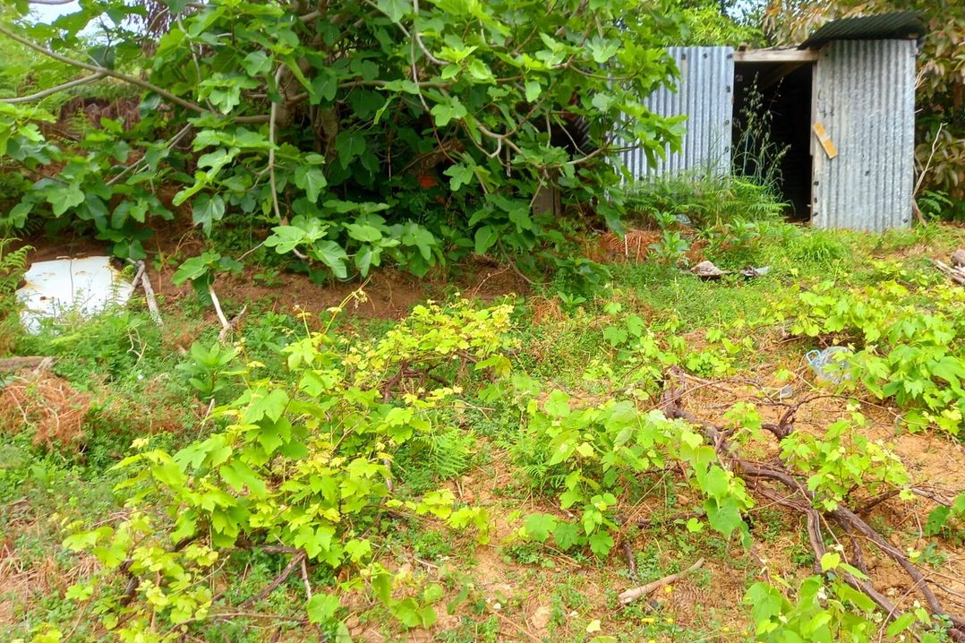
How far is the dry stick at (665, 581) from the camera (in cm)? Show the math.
Edges: (618, 601), (703, 561)
Actual span ≈ 33.3 cm
Span in pixels = sqrt((703 - 618)^2 + (601 - 561)^2) = 94 px
Focal length ≈ 700 px
Depth = focal length * actual span / span in pixels = 700 * 33.3 / 94 = 248.0 cm
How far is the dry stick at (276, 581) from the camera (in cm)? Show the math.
Edges: (302, 551), (252, 602)
Actual span ≈ 24.8 cm
Span in pixels = sqrt((302 - 252)^2 + (602 - 551)^2) = 71 px
Depth = focal length * actual span / span in pixels = 700 * 24.8 / 71 = 244.5 cm
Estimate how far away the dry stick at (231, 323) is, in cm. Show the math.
Edges: (247, 304), (221, 342)
Actual span ≈ 27.3 cm
Span in pixels = sqrt((247 - 221)^2 + (342 - 304)^2) = 46 px
Depth = focal length * actual span / span in pixels = 700 * 27.3 / 46 = 415.4 cm
